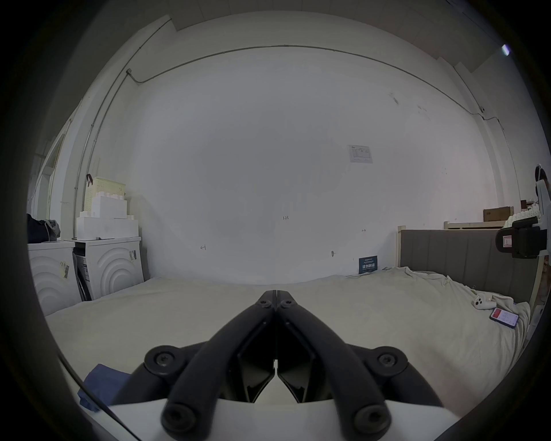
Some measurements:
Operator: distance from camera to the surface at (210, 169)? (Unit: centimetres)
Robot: about 120 centimetres
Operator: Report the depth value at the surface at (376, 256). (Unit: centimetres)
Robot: about 115 centimetres
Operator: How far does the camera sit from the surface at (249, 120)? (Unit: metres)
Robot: about 1.21 metres
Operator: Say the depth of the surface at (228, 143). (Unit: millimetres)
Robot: about 1206 millimetres
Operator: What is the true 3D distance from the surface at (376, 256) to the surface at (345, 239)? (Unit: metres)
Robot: about 0.33 metres
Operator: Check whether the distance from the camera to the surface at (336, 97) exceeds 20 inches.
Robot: yes
